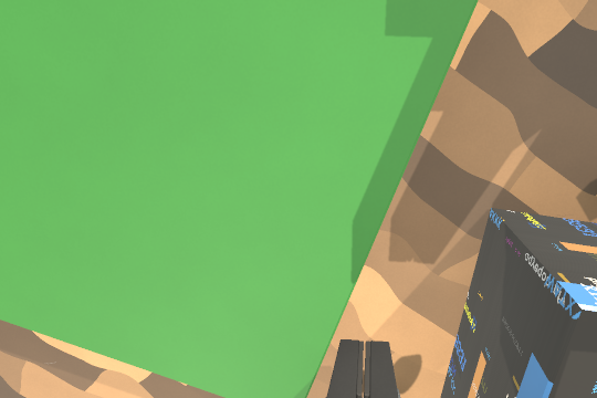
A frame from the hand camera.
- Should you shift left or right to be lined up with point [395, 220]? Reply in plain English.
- To bring the tool in line with point [395, 220], nudge it right.
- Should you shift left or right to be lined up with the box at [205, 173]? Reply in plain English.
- To bring the tool in line with the box at [205, 173], nudge it left.
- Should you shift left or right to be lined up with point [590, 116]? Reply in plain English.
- To bring the tool in line with point [590, 116], nudge it right.
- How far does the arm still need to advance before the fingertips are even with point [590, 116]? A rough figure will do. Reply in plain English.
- Moving straight along its axis, the tool tip reaches the level of point [590, 116] after 2 cm.
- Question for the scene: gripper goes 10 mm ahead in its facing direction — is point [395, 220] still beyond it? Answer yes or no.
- Yes.
